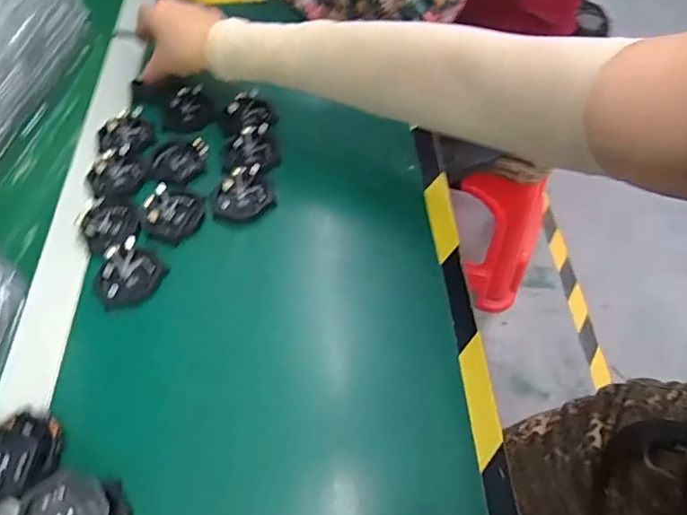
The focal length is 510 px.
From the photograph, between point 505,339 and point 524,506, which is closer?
point 524,506

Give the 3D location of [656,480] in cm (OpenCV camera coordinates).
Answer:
(23.9, 17.1, 40.9)

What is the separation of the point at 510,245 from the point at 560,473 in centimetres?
69.4

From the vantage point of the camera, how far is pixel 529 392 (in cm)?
113.3

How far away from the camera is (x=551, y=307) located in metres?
1.286

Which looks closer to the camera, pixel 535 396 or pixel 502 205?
pixel 502 205

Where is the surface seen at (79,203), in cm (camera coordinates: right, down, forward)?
(-23.1, -4.8, 43.4)

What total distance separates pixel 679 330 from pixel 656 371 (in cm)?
11.0

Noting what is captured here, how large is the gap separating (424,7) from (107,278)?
389mm

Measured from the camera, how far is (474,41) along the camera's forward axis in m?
0.345

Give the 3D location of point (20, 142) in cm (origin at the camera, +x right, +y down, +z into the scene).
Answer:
(-32.9, -11.8, 50.0)

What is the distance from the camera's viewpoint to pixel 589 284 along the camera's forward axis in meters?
1.294

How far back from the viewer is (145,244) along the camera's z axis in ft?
1.349

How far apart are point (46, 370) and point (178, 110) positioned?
0.896 feet

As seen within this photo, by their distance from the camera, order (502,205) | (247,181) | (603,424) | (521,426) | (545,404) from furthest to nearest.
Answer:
(545,404), (502,205), (521,426), (603,424), (247,181)

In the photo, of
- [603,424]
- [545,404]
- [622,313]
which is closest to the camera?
[603,424]

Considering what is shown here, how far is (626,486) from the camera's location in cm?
42.3

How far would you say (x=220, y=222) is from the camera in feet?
1.403

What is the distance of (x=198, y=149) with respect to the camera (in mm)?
465

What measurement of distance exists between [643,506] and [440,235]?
257 millimetres

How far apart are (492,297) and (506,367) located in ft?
0.537

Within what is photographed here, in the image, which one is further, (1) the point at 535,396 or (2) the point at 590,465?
(1) the point at 535,396

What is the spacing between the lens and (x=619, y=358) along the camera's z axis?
119.1 cm
